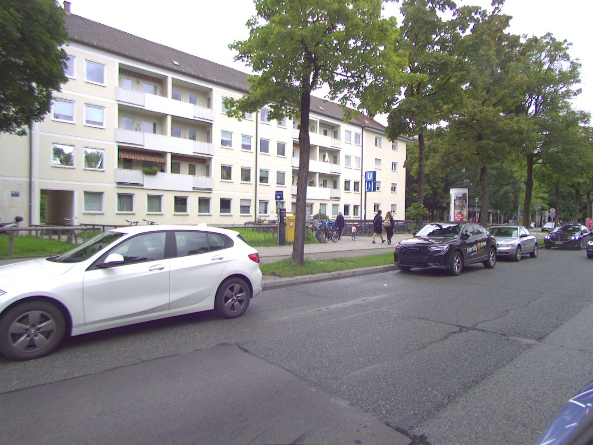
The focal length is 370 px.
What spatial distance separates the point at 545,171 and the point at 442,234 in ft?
79.7

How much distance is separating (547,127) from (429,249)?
1571cm

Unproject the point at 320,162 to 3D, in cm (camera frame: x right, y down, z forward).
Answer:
(265, -647, 4145)

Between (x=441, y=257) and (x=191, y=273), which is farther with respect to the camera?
(x=441, y=257)

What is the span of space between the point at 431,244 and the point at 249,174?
26410 millimetres

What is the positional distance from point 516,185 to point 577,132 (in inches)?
1166

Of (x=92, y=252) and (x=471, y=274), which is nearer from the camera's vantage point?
(x=92, y=252)

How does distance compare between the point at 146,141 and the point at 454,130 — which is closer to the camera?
the point at 454,130

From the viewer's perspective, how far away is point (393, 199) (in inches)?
2059

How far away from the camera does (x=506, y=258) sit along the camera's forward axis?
596 inches

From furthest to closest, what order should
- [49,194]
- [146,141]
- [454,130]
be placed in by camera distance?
[49,194]
[146,141]
[454,130]

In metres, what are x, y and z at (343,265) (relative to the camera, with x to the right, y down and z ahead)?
(1.41, 1.25, 11.10)

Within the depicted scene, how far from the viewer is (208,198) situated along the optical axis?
107ft

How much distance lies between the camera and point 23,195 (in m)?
22.6

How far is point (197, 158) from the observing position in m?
32.0

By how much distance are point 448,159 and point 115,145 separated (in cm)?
2226

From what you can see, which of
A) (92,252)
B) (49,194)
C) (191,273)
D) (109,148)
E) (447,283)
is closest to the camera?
(92,252)

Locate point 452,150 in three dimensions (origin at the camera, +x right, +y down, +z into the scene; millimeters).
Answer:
(8806, -3895, 21017)

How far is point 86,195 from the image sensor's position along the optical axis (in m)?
25.3

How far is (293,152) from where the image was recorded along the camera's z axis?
4413 cm

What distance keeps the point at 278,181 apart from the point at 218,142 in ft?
25.6

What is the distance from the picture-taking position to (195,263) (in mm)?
5338

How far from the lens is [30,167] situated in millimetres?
22694
